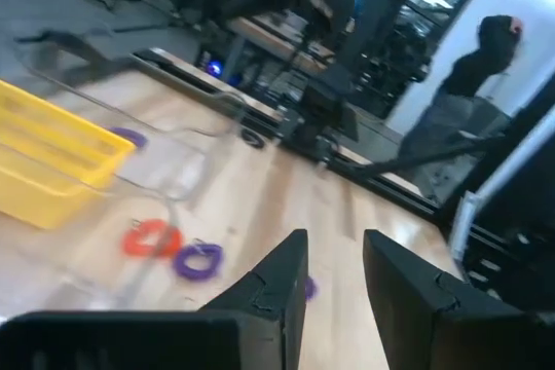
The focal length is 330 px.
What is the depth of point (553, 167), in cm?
264.7
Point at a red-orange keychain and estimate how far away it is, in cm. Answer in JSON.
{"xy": [153, 226], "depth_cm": 35.1}
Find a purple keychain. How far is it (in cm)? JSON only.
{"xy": [210, 251], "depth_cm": 36.2}
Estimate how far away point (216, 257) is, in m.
0.357
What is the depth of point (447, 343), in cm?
5.6
